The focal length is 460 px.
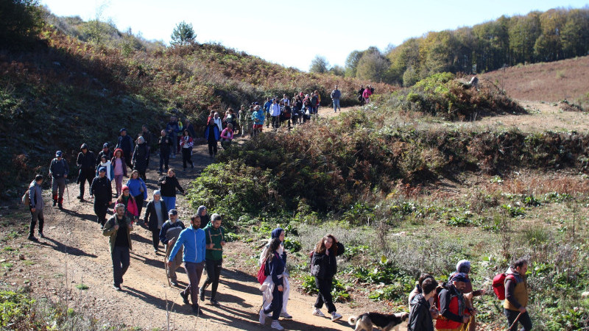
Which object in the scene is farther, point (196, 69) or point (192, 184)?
point (196, 69)

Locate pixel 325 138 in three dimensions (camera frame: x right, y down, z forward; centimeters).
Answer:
(138, -119, 2033)

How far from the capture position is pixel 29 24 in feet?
80.8

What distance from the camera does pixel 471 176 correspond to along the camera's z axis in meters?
19.6

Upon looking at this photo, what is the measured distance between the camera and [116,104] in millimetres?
22844

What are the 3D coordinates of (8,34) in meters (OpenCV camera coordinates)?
(-15.03, -6.87, 24.20)

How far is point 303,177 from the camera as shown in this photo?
57.0 feet

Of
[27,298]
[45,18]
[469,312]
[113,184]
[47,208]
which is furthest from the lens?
[45,18]

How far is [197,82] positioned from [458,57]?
60834 mm

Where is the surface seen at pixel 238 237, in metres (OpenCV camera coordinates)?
(-1.61, 2.10, 13.37)

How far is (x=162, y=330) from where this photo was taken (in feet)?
24.2

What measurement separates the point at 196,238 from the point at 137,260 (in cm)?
343

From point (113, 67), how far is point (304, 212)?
17.1 m

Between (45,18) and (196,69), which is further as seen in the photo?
(45,18)

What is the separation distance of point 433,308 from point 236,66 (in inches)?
1371

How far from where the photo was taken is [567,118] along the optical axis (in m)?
24.0

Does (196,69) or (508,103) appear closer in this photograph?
(508,103)

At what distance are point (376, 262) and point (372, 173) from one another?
831 cm

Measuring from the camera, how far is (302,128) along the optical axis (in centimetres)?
2184

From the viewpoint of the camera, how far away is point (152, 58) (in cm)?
3269

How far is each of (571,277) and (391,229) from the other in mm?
5143

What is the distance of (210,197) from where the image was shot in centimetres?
1520

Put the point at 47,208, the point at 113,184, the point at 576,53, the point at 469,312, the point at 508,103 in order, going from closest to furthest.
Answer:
the point at 469,312 → the point at 47,208 → the point at 113,184 → the point at 508,103 → the point at 576,53
